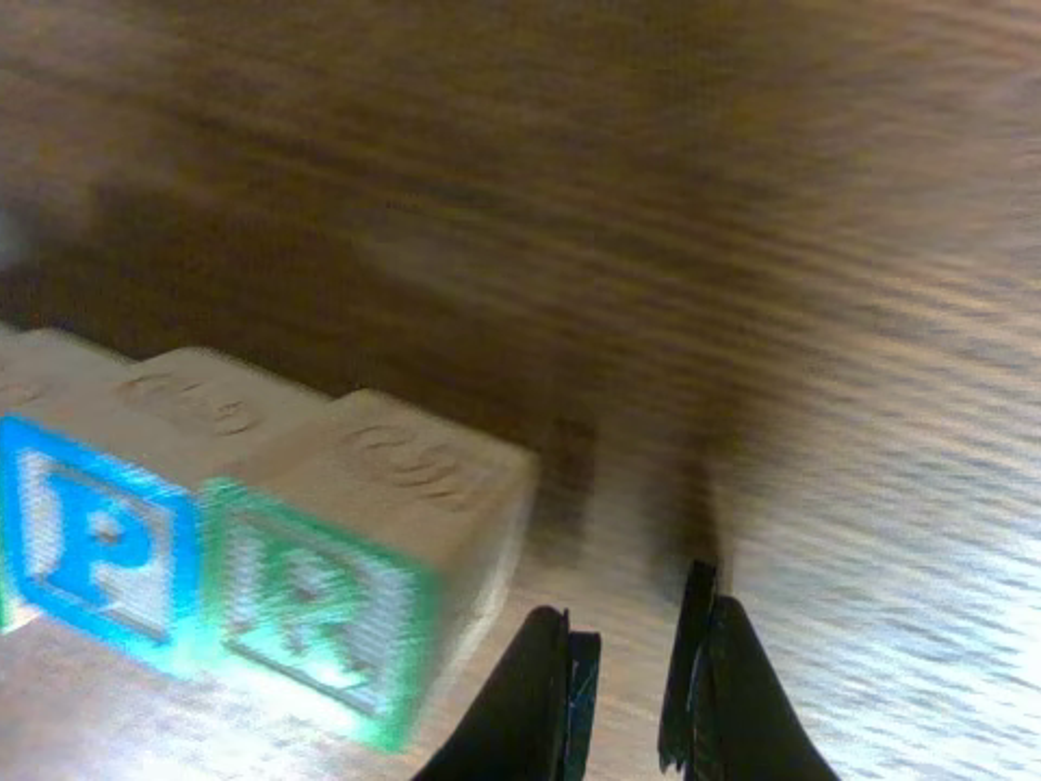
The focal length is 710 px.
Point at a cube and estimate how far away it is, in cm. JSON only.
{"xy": [369, 513], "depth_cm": 8.3}
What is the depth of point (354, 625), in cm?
8.2
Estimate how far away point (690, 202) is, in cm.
8.5
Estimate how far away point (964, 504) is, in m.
0.088
